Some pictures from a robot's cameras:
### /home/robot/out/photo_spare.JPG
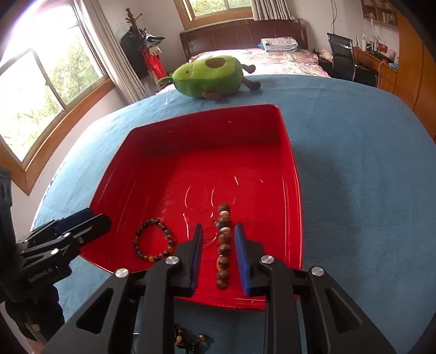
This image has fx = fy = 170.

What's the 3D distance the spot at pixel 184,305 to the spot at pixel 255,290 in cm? 13.8
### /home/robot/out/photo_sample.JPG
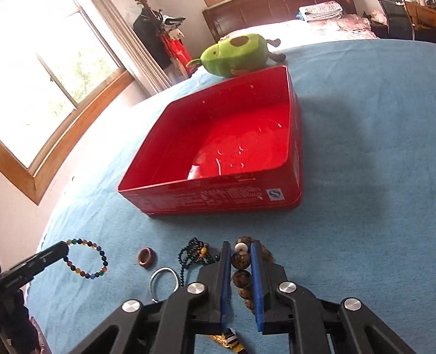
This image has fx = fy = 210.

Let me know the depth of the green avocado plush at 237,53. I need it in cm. 47.4
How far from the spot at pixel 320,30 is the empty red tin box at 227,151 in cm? 202.6
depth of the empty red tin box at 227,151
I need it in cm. 34.1
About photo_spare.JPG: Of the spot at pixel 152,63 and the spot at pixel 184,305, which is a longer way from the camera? spot at pixel 152,63
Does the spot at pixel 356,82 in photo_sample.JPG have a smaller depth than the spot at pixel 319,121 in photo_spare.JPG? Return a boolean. false
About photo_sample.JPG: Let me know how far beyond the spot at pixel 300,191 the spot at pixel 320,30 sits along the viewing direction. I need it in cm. 128.2
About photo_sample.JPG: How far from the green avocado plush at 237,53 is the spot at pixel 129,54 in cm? 176.4
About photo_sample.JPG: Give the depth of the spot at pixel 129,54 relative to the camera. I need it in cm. 168.8
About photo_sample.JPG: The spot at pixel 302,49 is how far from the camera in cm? 49.4
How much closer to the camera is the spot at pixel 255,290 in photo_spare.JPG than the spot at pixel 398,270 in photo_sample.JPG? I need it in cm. 6.3
